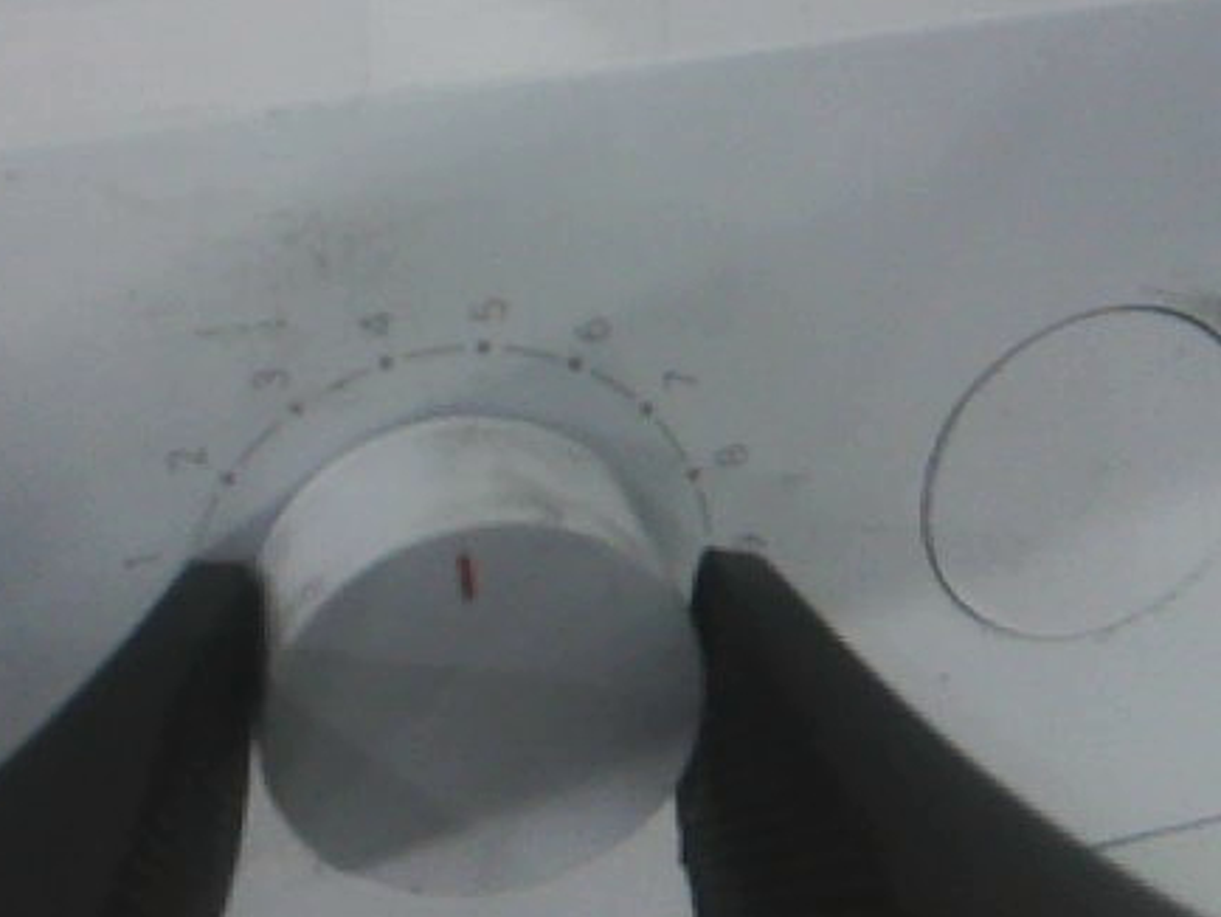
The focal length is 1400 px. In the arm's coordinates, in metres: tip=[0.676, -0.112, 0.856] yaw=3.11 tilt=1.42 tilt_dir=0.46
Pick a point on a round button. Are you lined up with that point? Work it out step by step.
Round button: pixel (1090, 473)
Going straight down, the gripper lands at: (457, 668)
Offset right in the picture: about -0.011 m, ignoring height (the point only appears right of the landing spot because of the viewpoint)
Offset up in the picture: about 0.000 m
Picture right, in the arm's axes = (cos(yaw), sin(yaw)) = (cos(3.11), sin(3.11)) = (-1.000, 0.032)
Picture up, in the arm's axes = (-sin(yaw), cos(yaw)) = (-0.032, -1.000)
Move = offset right * picture right + offset up * picture up = -0.011 * (-1.000, 0.032) + 0.000 * (-0.032, -1.000) = (0.011, 0.000) m
Goal = tip + move = (0.676, -0.112) + (0.011, 0.000) = (0.687, -0.112) m
Distance to move = sqrt(0.011^2 + 0.000^2) = 0.011 m
Lined up (within 0.02 m)? 0.011 < 0.02, so yes
